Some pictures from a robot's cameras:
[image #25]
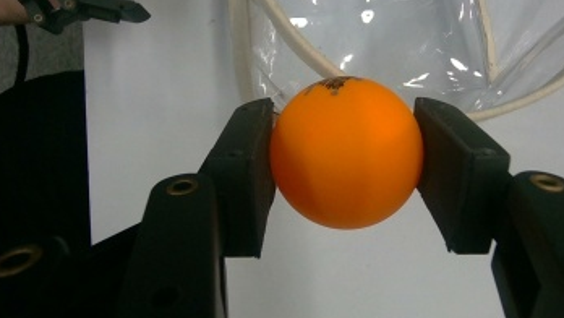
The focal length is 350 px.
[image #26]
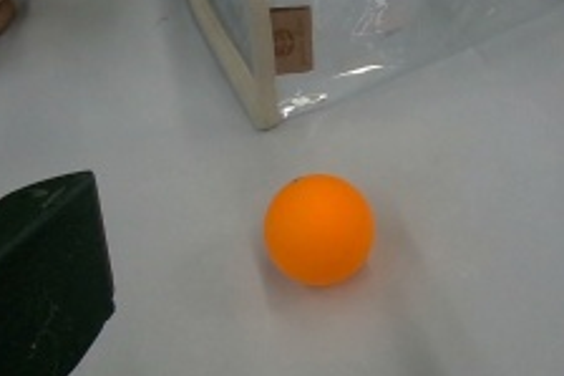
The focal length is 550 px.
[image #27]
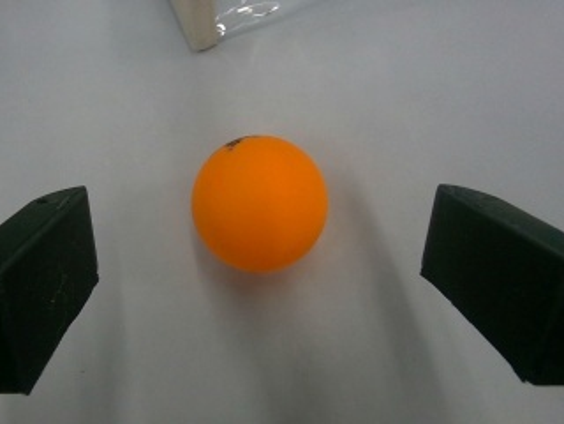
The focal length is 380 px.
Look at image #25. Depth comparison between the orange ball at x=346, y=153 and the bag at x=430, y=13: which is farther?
bag

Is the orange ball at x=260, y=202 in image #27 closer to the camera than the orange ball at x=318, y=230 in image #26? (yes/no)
yes

